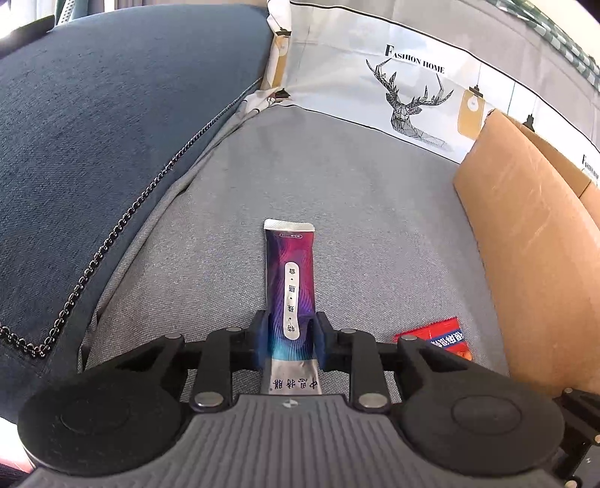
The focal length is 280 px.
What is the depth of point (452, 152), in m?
0.422
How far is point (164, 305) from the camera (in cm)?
16.3
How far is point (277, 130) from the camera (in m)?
0.342
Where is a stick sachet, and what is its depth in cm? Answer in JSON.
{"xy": [290, 285], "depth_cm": 16.5}
